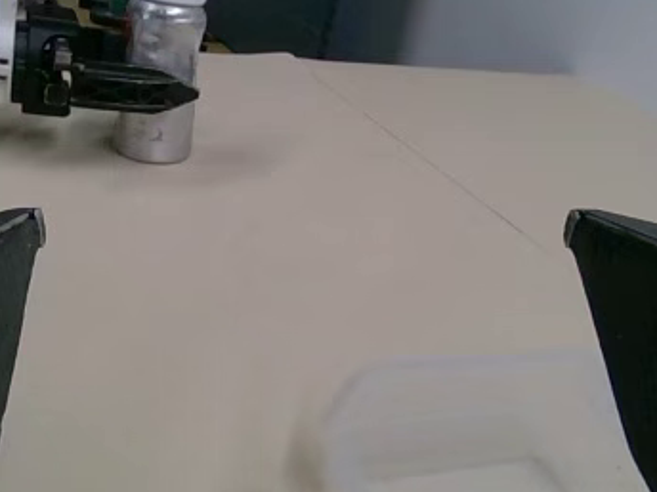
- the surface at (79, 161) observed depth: 45.2 centimeters
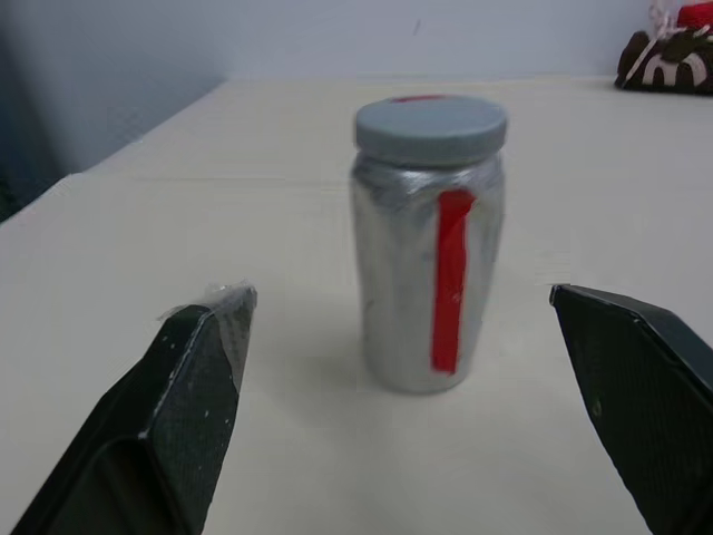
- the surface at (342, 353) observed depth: 19.6 centimeters
